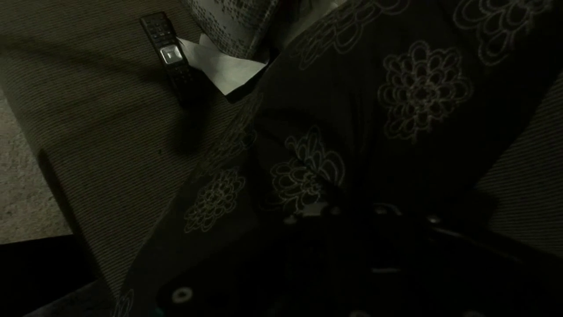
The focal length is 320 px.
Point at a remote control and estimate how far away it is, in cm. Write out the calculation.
Location: (155, 22)
Edges: (162, 63), (182, 52)
Span in the image = √((182 - 162)² + (63 - 52)²) = 23 px
Real span ≈ 4.4 cm
Depth = focal length × real span / span in the image = 320 × 4.4 / 23 = 61.2 cm
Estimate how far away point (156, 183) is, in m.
0.584
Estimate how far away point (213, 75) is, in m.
0.641
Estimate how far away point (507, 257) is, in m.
0.100
